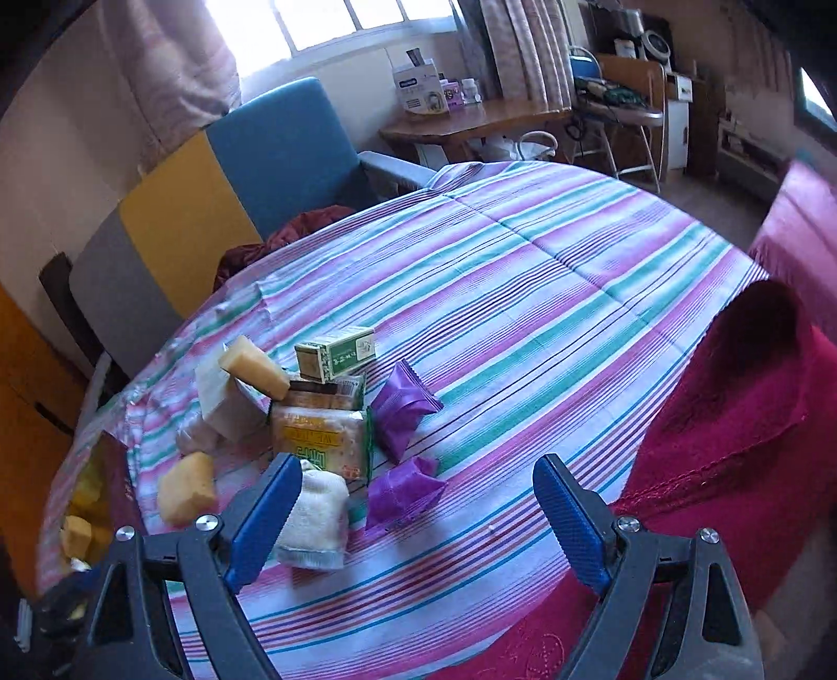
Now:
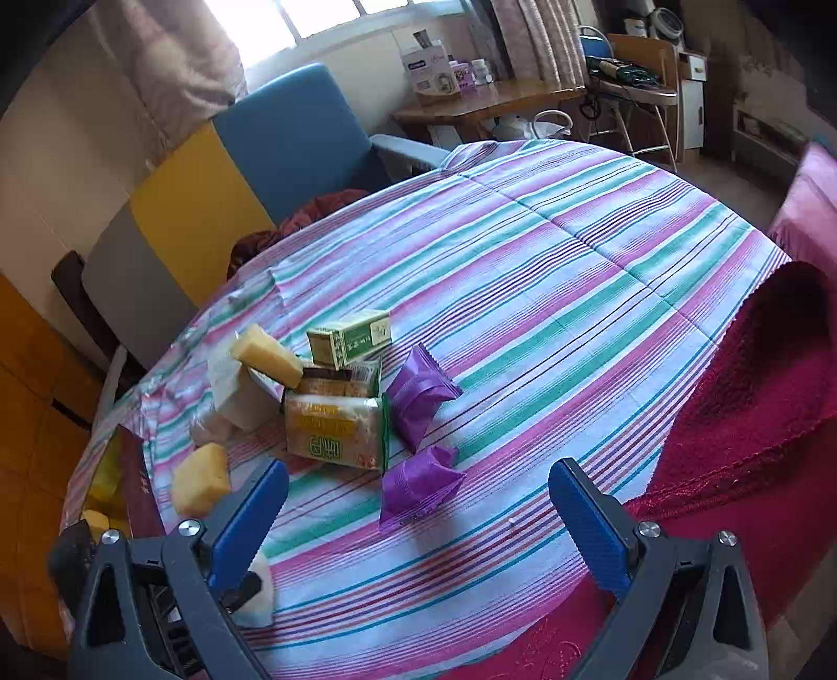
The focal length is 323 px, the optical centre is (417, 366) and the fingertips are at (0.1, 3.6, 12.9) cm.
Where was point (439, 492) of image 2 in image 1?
[423, 500]
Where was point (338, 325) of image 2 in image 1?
[325, 340]
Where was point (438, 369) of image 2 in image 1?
[420, 384]
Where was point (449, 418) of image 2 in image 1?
[430, 431]
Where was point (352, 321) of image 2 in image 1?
[338, 337]
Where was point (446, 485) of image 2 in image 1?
[429, 493]
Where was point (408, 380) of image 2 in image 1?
[392, 394]
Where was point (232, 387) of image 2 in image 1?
[220, 397]
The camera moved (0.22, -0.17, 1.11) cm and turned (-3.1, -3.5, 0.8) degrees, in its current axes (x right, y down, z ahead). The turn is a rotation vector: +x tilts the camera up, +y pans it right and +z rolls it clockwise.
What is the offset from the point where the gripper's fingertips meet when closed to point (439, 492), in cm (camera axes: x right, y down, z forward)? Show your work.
Match in image 1: (423, 500)
Lens distortion: too large to triangulate
Depth ≈ 16.9 cm
Right of the camera ≈ 1.3 cm
Down from the camera ≈ 7.0 cm
Offset = (right, down, depth) - fingertips = (1.3, 7.0, 16.9) - (0.1, 3.6, 12.9) = (1.2, 3.4, 4.0) cm
Between the fingers? no
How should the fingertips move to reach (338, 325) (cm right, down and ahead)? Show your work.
Match in image 1: (325, 340)
Lens distortion: small
Corrected for the turn = (325, 340) rotated by (3.1, 3.5, -0.8) degrees = (345, 324)
Parallax in x = 345 - 338 = 7 px, too small to triangulate
Depth ≈ 25.4 cm
Right of the camera = (x - centre x) * depth / focal length = (338 - 417) * 25.4 / 323 = -6.2 cm
Down from the camera = (y - centre y) * depth / focal length = (325 - 366) * 25.4 / 323 = -3.2 cm
Offset = (right, down, depth) - fingertips = (-6.2, -3.2, 25.4) - (0.1, 3.6, 12.9) = (-6.3, -6.8, 12.5) cm
Between the fingers? no
